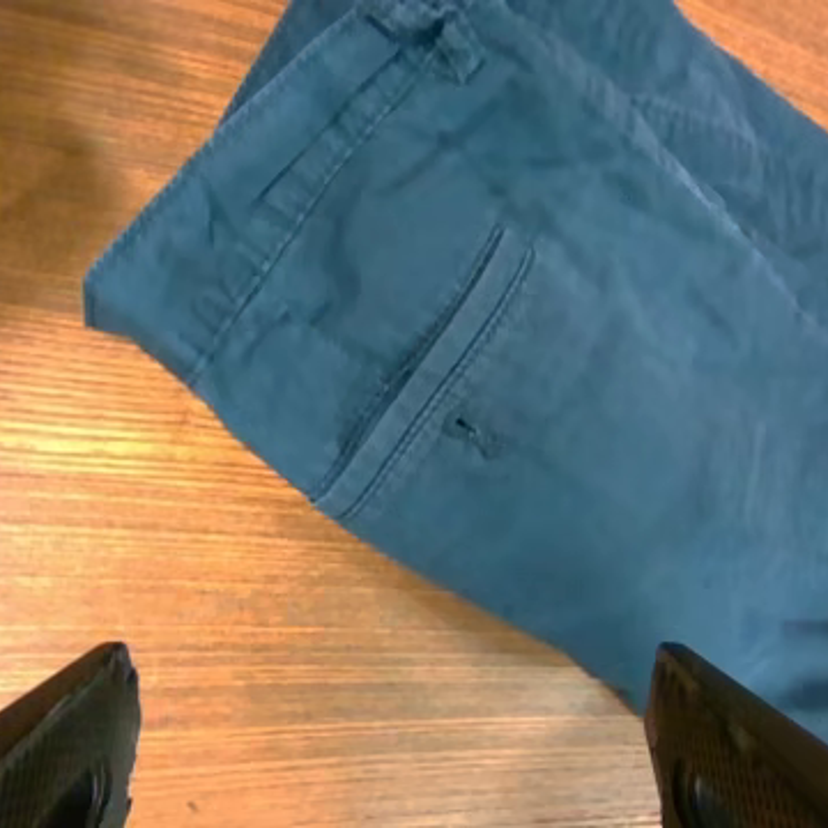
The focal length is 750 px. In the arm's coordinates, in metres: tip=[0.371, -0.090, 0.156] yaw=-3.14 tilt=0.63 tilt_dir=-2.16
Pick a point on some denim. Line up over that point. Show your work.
Denim: at (606, 346)
Spot straight below the gripper: (206, 538)
Offset right in the image ≈ 0.150 m
Offset up in the image ≈ 0.073 m
Image right, in the arm's axes = (cos(yaw), sin(yaw)) = (cos(-3.14), sin(-3.14)) = (-1.000, -0.002)
Image up, in the arm's axes = (-sin(yaw), cos(yaw)) = (0.002, -1.000)
Move = offset right × image right + offset up × image up = 0.150 × (-1.000, -0.002) + 0.073 × (0.002, -1.000) = (-0.150, -0.073) m
Target = tip + move = (0.371, -0.090) + (-0.150, -0.073) = (0.221, -0.163) m
Distance to move = √((-0.150)² + (-0.073)²) = 0.167 m
Lined up before moving (within 0.02 m)? 0.167 ≥ 0.02, so no
